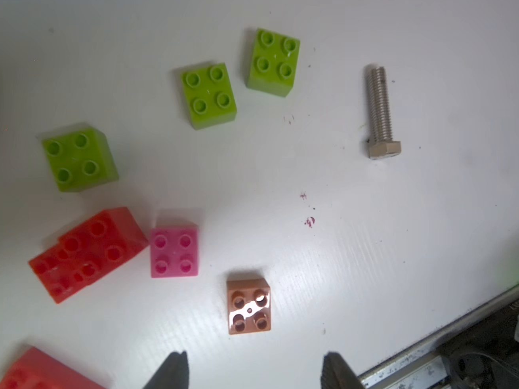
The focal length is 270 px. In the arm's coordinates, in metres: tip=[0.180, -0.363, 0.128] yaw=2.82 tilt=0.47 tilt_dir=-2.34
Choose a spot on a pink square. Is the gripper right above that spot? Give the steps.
Pink square: pixel (175, 252)
Going straight down, the gripper lands at: (225, 280)
Error right in the picture ≈ -0.035 m
Error up in the picture ≈ 0.024 m
Picture right, in the arm's axes = (cos(yaw), sin(yaw)) = (cos(2.82), sin(2.82)) = (-0.949, 0.316)
Picture up, in the arm's axes = (-sin(yaw), cos(yaw)) = (-0.316, -0.949)
Move = error right * picture right + error up * picture up = -0.035 * (-0.949, 0.316) + 0.024 * (-0.316, -0.949) = (0.026, -0.034) m
Goal = tip + move = (0.180, -0.363) + (0.026, -0.034) = (0.206, -0.397) m
Length of the move = sqrt(0.026^2 + (-0.034)^2) = 0.043 m
Lined up (within 0.02 m)? 0.043 >= 0.02, so no
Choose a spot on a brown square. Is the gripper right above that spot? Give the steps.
Brown square: pixel (247, 306)
Going straight down, the gripper lands at: (225, 280)
Error right in the picture ≈ 0.015 m
Error up in the picture ≈ -0.015 m
Picture right, in the arm's axes = (cos(yaw), sin(yaw)) = (cos(2.82), sin(2.82)) = (-0.949, 0.316)
Picture up, in the arm's axes = (-sin(yaw), cos(yaw)) = (-0.316, -0.949)
Move = error right * picture right + error up * picture up = 0.015 * (-0.949, 0.316) + (-0.015) * (-0.316, -0.949) = (-0.009, 0.019) m
Goal = tip + move = (0.180, -0.363) + (-0.009, 0.019) = (0.171, -0.344) m
Length of the move = sqrt((-0.009)^2 + 0.019^2) = 0.021 m
Lined up (within 0.02 m)? 0.021 >= 0.02, so no
